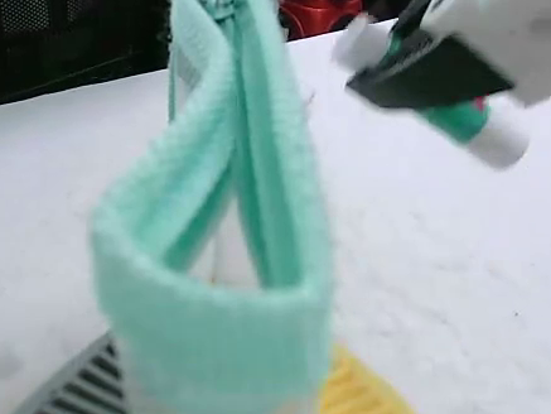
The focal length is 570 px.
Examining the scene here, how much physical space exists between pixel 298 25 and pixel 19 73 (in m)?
1.247

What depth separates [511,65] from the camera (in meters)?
0.163

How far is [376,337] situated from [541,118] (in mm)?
322

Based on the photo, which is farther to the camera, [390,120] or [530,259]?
[390,120]

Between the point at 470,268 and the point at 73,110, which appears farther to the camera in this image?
the point at 73,110

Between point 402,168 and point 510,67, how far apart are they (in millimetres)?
287

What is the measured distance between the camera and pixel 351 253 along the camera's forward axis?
0.370 meters

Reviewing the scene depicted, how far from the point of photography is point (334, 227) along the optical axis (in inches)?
15.28

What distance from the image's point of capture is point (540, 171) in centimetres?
46.2

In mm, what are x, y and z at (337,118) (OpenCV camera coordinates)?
(54, -78, 501)

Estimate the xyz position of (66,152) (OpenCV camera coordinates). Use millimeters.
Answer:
(-160, -42, 427)

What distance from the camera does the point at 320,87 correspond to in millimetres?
542

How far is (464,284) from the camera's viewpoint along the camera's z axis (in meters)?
0.357

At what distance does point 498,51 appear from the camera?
0.160m

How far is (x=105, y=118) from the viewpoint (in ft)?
1.538

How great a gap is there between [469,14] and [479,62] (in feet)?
0.060

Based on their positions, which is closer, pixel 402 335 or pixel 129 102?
pixel 402 335
